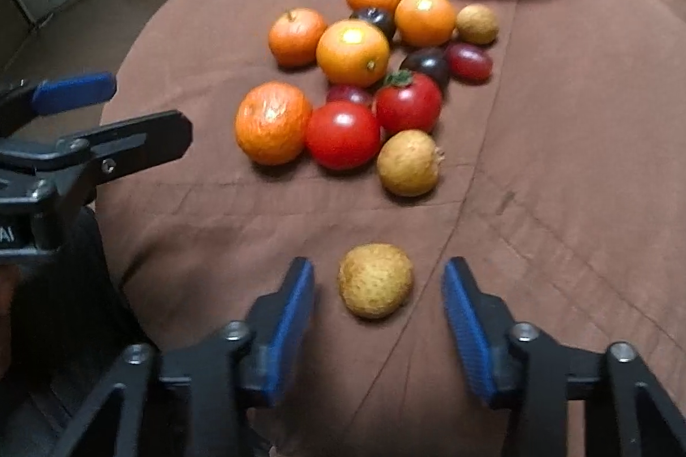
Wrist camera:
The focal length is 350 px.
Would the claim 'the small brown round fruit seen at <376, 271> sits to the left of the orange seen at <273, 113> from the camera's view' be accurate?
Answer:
no
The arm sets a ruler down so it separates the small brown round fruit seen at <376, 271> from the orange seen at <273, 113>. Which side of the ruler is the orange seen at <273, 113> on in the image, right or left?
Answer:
left
